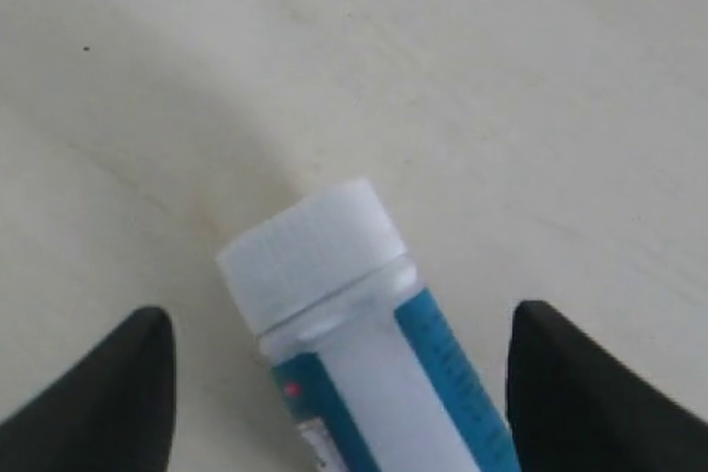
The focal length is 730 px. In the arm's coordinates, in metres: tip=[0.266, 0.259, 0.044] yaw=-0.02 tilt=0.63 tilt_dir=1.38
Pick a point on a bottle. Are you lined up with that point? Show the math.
Bottle: at (374, 384)
Going straight down, the gripper lands at: (340, 355)
Gap right in the picture ≈ 0.005 m
Gap up in the picture ≈ -0.005 m
Picture right, in the arm's axes = (cos(yaw), sin(yaw)) = (cos(-0.02), sin(-0.02)) = (1.000, -0.020)
Picture up, in the arm's axes = (-sin(yaw), cos(yaw)) = (0.020, 1.000)
Move = gap right · picture right + gap up · picture up = 0.005 · (1.000, -0.020) + (-0.005) · (0.020, 1.000) = (0.005, -0.005) m
Target = tip + move = (0.266, 0.259) + (0.005, -0.005) = (0.271, 0.254) m
Length of the move = √(0.005² + (-0.005)²) = 0.007 m
Lined up (within 0.02 m)? 0.007 < 0.02, so yes
